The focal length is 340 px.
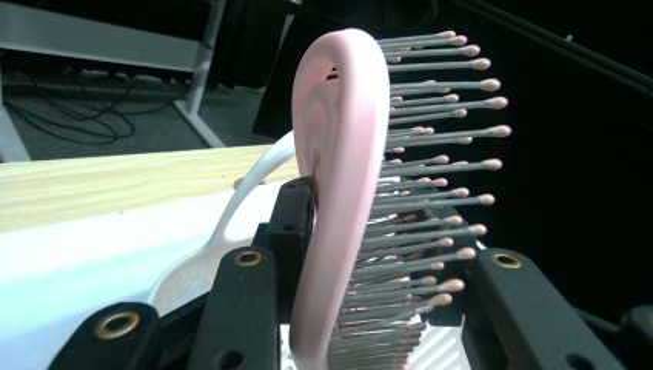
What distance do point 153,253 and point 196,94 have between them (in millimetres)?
1602

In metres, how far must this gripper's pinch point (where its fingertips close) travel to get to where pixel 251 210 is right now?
0.226

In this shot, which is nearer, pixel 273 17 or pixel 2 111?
pixel 2 111

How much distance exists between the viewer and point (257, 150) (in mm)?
454

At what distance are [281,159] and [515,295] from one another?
0.073 meters

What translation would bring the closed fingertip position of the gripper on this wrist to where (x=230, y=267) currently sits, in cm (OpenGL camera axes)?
(-2.9, -0.9, 4.5)

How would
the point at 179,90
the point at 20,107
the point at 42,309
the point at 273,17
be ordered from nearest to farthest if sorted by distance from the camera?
1. the point at 42,309
2. the point at 20,107
3. the point at 179,90
4. the point at 273,17

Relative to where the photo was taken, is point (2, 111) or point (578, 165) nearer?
point (578, 165)

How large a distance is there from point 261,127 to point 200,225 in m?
1.393

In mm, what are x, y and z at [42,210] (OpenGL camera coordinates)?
(-216, -19, -251)

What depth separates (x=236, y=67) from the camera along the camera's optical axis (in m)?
2.175

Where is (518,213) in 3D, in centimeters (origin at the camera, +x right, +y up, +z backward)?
(65.9, -9.7, -114.4)

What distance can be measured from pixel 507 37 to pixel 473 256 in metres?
1.255

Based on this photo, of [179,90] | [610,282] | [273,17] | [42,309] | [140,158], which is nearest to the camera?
[42,309]

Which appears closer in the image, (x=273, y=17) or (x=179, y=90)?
(x=179, y=90)

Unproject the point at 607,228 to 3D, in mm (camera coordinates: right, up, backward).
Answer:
(850, -132, -1003)

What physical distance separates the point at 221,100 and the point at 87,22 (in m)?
0.865

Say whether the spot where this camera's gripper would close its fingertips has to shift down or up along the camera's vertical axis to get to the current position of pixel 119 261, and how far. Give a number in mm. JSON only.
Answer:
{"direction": "down", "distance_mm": 44}

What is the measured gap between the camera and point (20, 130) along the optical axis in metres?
1.198

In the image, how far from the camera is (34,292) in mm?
188

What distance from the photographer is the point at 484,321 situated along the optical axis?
70 millimetres

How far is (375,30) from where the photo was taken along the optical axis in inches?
55.25

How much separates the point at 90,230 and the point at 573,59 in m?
1.224

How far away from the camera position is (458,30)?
3.937ft

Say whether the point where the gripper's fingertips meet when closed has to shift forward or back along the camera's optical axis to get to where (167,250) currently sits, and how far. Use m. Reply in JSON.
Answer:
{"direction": "forward", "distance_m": 0.134}

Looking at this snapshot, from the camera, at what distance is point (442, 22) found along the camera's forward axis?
123.0cm

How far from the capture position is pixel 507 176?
1147 millimetres
